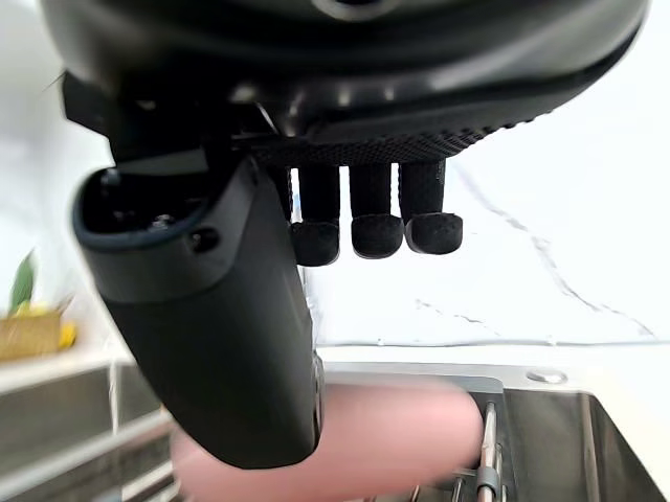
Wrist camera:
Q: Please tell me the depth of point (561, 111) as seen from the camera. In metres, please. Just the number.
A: 0.378
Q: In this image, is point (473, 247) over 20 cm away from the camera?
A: Yes.
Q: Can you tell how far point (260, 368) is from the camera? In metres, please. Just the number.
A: 0.063
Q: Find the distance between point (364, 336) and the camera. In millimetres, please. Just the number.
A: 473
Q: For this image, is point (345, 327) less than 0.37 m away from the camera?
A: No.
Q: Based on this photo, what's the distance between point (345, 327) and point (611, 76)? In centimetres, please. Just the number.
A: 45.6
